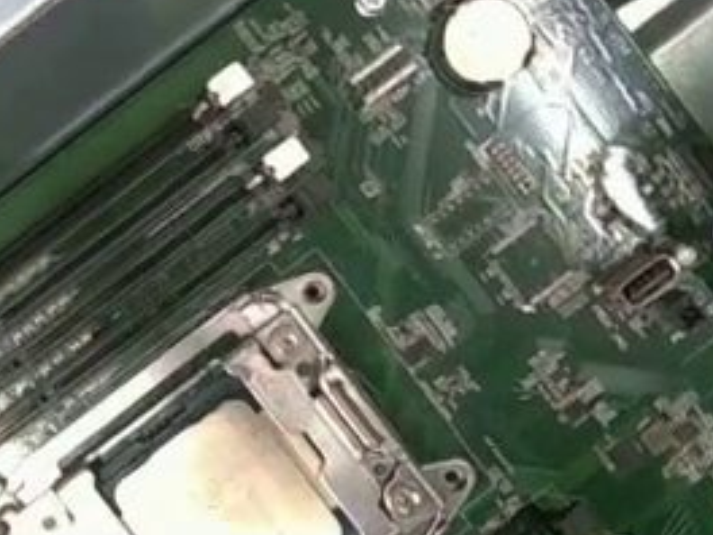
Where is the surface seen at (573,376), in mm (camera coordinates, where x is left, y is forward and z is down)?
(-51, 269, 27)

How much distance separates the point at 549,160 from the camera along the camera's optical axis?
0.267 m

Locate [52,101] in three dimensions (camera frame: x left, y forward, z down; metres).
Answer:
(0.060, 0.205, -0.033)

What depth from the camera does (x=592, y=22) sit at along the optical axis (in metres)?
0.267

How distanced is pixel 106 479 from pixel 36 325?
1.59 inches

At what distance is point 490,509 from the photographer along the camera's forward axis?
26.8cm

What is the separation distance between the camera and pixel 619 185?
26.9 centimetres

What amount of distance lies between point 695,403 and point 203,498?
12.1cm

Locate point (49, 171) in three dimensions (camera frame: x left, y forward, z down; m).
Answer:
(0.073, 0.247, -0.023)

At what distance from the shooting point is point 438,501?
0.261 metres

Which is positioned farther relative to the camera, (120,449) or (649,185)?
(649,185)

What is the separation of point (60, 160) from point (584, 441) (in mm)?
143

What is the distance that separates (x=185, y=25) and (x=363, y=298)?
0.254 feet

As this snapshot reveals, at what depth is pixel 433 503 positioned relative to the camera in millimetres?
261

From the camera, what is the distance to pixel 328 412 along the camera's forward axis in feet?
0.834

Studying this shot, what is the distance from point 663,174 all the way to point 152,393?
0.133 metres

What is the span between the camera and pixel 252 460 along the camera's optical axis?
0.821 feet

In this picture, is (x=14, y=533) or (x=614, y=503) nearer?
(x=14, y=533)

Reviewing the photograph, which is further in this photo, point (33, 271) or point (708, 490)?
point (708, 490)

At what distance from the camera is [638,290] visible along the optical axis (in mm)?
258

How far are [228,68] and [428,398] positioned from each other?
0.093 metres
